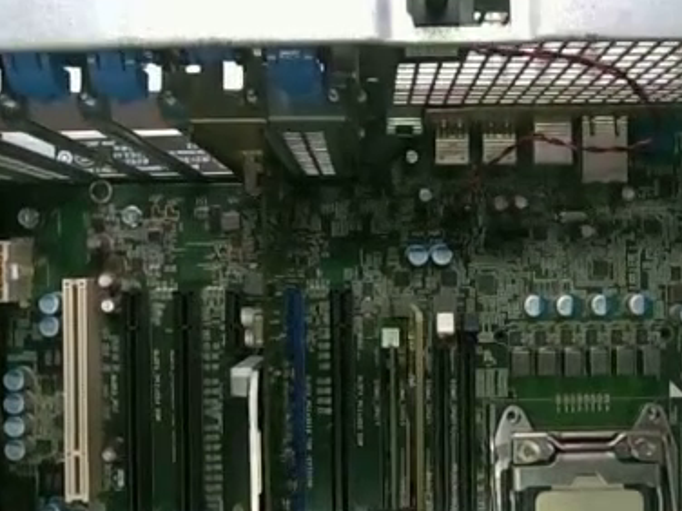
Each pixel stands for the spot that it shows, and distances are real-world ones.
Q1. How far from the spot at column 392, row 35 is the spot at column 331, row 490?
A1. roughly 20.0 centimetres

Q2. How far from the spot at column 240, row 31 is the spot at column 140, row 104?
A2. roughly 5.5 centimetres

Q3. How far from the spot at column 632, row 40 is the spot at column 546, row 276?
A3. roughly 15.7 centimetres

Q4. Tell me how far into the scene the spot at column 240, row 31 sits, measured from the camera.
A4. roughly 13.9 centimetres

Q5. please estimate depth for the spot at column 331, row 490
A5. roughly 28.5 centimetres

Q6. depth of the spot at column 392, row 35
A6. roughly 13.9 centimetres

